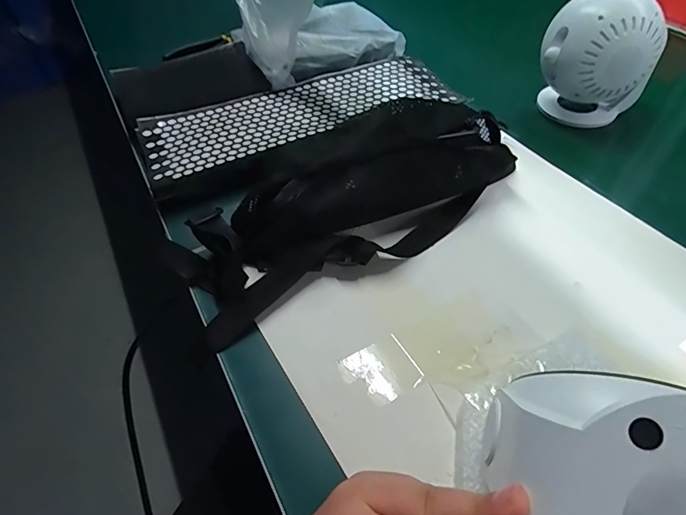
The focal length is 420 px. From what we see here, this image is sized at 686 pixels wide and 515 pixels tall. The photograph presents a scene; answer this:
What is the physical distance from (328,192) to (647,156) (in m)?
0.742

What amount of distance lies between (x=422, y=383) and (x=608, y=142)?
765 millimetres

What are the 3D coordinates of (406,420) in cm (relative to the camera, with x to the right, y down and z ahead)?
(4.4, 11.1, 29.0)

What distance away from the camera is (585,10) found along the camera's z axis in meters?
0.433

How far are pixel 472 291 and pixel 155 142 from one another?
0.380m

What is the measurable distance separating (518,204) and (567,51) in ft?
0.593

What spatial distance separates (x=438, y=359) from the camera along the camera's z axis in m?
0.316

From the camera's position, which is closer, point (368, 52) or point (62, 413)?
point (368, 52)

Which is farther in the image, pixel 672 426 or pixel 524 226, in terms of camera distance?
pixel 524 226

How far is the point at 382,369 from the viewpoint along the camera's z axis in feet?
1.031

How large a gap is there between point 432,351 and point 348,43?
0.453 m

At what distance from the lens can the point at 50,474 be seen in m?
1.147

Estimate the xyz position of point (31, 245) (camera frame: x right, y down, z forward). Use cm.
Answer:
(-89.1, -3.4, 121.3)

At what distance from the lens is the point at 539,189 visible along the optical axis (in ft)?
1.408

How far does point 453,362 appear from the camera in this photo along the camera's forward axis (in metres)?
0.313

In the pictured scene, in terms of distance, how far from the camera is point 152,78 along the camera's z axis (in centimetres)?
56.7

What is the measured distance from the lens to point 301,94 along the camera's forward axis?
0.529 m

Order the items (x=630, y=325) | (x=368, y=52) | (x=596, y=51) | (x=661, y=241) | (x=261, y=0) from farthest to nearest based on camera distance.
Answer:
(x=368, y=52), (x=261, y=0), (x=596, y=51), (x=661, y=241), (x=630, y=325)

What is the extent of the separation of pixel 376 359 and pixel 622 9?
421mm

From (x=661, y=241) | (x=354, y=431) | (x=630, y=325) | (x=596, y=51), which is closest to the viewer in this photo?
(x=354, y=431)

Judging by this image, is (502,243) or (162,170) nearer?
(502,243)

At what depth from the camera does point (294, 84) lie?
0.535 meters

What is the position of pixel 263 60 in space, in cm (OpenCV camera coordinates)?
(-10.0, -24.7, 53.3)
